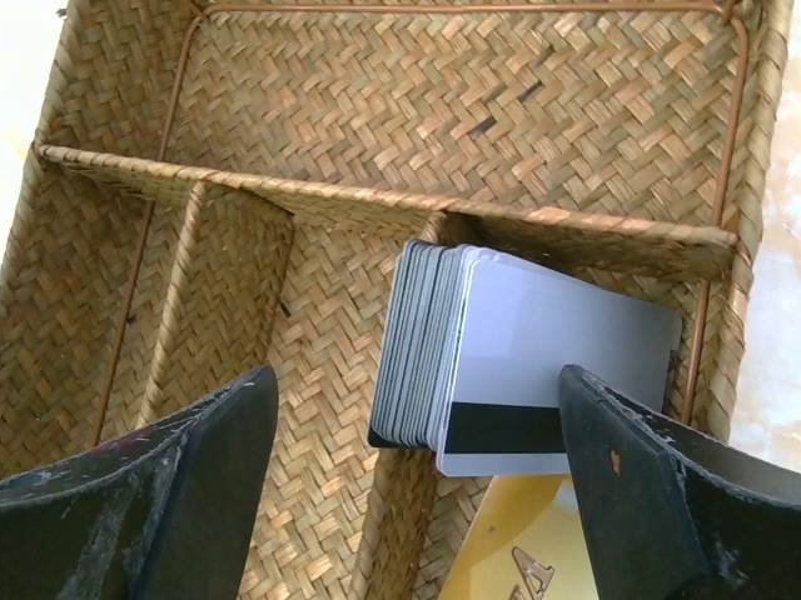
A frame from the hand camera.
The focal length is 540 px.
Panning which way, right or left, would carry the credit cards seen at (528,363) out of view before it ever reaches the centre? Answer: left
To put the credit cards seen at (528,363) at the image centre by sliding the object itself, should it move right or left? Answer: left
